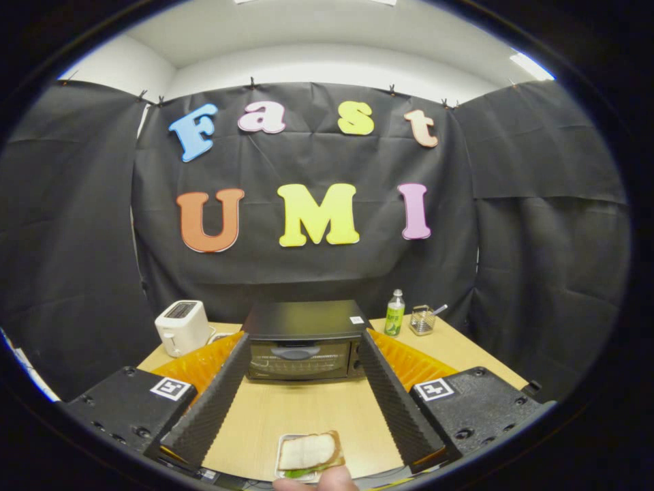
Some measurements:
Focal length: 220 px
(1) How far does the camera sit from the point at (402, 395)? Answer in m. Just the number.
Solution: 0.066
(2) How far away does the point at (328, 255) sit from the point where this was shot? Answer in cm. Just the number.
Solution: 90.8
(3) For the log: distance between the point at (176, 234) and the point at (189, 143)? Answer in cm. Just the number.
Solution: 48.5
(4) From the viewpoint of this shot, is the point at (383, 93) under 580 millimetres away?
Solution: Nope
